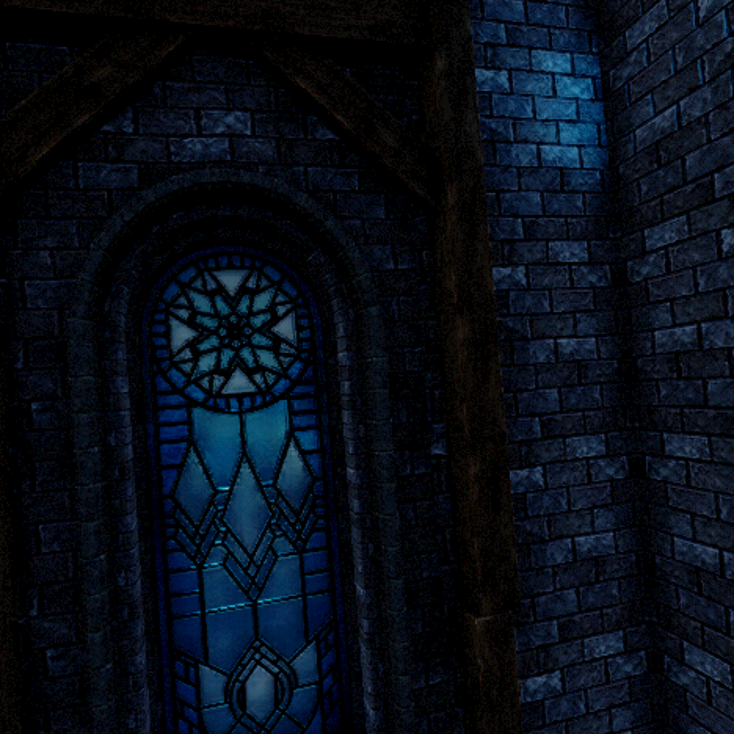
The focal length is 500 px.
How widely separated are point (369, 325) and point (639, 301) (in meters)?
2.18

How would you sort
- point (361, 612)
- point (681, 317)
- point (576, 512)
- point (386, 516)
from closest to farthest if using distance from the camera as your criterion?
point (386, 516) → point (361, 612) → point (681, 317) → point (576, 512)

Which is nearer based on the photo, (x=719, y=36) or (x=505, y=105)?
(x=719, y=36)

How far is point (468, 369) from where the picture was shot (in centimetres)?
320

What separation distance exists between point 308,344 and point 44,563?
2159 mm

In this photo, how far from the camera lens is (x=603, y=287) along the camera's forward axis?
4.04 meters

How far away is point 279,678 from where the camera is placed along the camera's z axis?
11.7ft

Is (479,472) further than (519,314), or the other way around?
(519,314)

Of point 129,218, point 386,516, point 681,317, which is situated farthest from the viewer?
point 681,317

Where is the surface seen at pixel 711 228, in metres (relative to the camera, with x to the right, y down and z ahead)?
(2.20, -0.89, 3.35)

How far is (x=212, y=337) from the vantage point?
356 cm

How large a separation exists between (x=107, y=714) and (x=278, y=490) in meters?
1.59

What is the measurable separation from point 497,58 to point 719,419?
3019mm

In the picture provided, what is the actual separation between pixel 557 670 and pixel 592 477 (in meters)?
1.43

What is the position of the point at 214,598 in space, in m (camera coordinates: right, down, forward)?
(-1.08, 1.63, 3.46)

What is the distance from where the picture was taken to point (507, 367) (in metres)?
3.76

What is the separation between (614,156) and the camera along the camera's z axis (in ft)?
13.3

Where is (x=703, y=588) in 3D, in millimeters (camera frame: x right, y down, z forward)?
(2304, 1530, 3556)

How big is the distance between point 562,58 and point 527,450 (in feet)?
10.1

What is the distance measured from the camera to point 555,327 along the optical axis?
12.8ft

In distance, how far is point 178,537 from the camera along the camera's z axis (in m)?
3.42

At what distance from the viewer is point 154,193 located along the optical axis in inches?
113

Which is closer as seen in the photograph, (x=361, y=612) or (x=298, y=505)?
(x=361, y=612)
